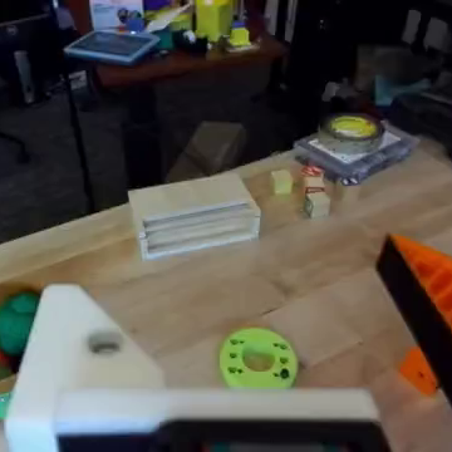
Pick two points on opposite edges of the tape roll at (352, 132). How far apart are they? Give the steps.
True size: about 11.1 cm
Opposite edges: (318, 133), (383, 133)
Size in pixels = 383 - 318 = 65 px
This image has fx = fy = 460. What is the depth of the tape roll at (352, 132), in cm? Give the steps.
Distance = focal length * true size / size in pixels = 460 * 11.1 / 65 = 78.6 cm
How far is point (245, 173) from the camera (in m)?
0.852
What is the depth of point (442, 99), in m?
0.887
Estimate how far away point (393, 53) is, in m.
2.413
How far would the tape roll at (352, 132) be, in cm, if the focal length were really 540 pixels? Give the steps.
Distance = focal length * true size / size in pixels = 540 * 11.1 / 65 = 92.2 cm
